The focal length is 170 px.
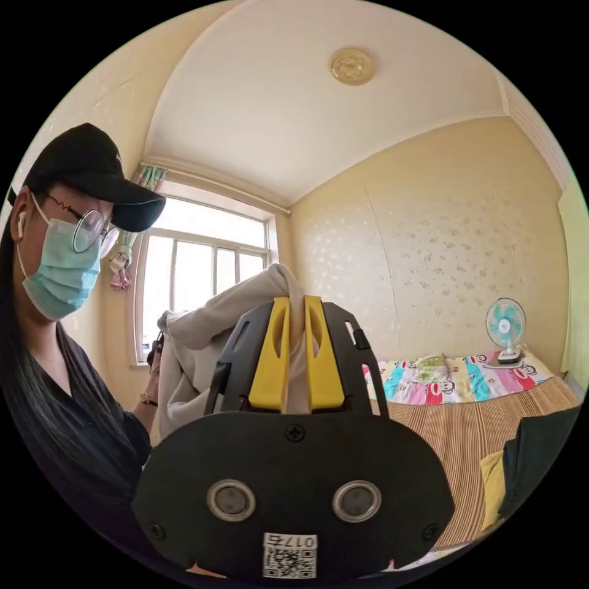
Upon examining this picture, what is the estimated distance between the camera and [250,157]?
1924mm

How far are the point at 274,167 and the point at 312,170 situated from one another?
588 millimetres

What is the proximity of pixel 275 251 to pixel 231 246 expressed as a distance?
0.726m

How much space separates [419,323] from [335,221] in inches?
68.46

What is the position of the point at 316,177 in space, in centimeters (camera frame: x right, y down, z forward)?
(39.5, -199.8, 235.3)

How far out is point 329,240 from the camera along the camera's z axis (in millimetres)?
2367

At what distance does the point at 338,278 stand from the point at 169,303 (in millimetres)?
2210

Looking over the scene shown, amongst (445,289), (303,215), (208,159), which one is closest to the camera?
(445,289)

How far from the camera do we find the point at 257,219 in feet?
9.549

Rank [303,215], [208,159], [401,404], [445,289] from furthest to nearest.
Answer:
[303,215], [208,159], [445,289], [401,404]

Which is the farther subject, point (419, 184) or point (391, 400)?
point (419, 184)

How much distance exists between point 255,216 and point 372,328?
263.7 centimetres

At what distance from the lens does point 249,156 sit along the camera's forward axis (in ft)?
6.269

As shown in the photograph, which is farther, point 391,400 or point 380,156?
point 380,156

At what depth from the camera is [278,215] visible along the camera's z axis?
285.8 centimetres

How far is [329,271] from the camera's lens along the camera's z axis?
236.3 cm

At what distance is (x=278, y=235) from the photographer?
2.792 meters

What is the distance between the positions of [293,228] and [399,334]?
237.4 centimetres

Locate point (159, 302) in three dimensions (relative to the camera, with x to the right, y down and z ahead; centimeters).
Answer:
(-159.8, 1.1, 169.8)

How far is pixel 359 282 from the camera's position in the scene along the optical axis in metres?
2.045

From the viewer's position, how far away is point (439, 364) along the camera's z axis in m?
1.127

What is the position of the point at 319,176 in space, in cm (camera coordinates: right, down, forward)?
(43.1, -200.3, 232.3)

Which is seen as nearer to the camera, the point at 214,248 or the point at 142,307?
the point at 142,307
